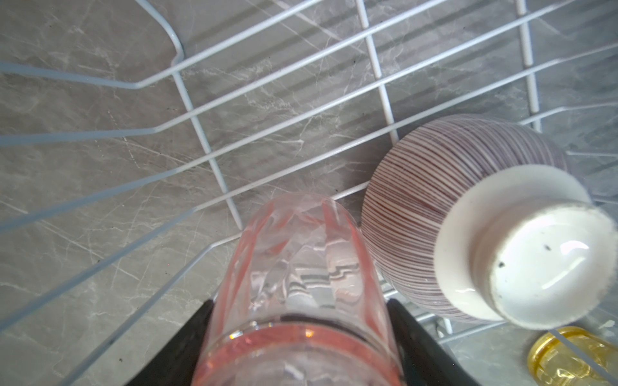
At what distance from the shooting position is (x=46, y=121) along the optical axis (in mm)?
152

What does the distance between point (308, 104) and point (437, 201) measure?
0.321 ft

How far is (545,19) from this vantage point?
0.454ft

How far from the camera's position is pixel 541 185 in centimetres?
8.5

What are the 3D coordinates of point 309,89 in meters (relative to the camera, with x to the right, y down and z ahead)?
(0.006, -0.064, 0.147)

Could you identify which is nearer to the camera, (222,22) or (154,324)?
(222,22)

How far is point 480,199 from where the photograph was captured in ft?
0.283

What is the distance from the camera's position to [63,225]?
16.8 cm

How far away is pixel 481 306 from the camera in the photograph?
0.308 feet

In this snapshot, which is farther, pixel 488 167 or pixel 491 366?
pixel 491 366

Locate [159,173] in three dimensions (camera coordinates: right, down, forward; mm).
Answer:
(-104, -11, 160)

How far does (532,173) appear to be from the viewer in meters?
0.088

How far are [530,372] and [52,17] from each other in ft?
1.472

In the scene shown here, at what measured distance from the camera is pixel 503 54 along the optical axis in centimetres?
14.2

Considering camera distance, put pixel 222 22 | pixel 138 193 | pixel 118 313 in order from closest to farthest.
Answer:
pixel 222 22, pixel 138 193, pixel 118 313

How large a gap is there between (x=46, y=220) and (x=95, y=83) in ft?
0.356

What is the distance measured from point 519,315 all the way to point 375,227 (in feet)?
0.207

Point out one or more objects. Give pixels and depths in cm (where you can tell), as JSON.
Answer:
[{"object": "pink tumbler", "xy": [301, 267]}, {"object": "upside-down striped bowl", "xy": [468, 217], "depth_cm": 8.7}]
